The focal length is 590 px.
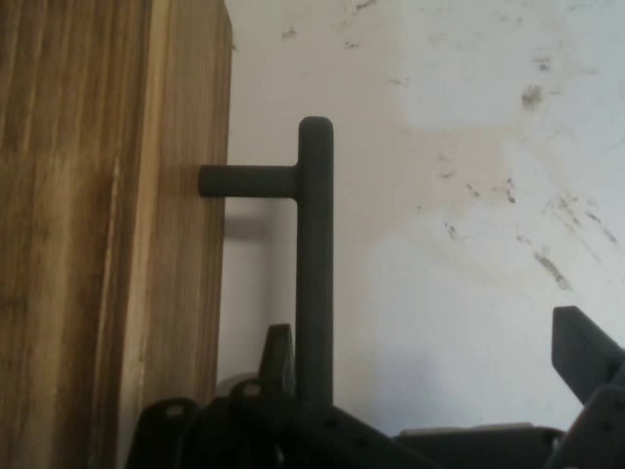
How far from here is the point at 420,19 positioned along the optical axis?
32.7 centimetres

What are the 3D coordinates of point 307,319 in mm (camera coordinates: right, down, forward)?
(-2, 32, 224)

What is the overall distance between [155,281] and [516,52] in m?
0.235

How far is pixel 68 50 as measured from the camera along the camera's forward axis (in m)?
0.182

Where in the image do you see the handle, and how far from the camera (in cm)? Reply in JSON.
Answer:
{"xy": [314, 254], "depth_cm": 23.0}

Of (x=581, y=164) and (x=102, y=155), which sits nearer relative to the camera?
(x=102, y=155)

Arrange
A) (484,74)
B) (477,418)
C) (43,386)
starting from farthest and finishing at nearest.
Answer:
(484,74) > (477,418) > (43,386)

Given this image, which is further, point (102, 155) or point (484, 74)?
point (484, 74)

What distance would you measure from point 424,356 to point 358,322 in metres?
0.035

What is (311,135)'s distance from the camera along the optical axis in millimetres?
242

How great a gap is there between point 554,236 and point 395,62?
12.4 centimetres

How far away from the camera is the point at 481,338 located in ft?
0.942

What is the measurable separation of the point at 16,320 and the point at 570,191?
0.843ft

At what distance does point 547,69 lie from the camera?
1.041 ft

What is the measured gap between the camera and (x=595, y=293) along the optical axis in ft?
0.950

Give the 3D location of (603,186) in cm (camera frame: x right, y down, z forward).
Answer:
(14.6, -2.4, 30.1)

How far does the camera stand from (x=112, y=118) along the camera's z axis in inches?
6.99

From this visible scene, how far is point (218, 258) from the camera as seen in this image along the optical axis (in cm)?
28.5
